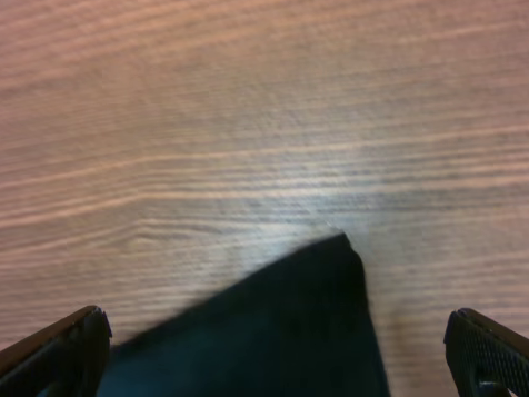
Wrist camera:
Q: What distance lies between the dark fabric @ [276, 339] and the tips of the gripper? No need to be exact.
A: 0.08 m
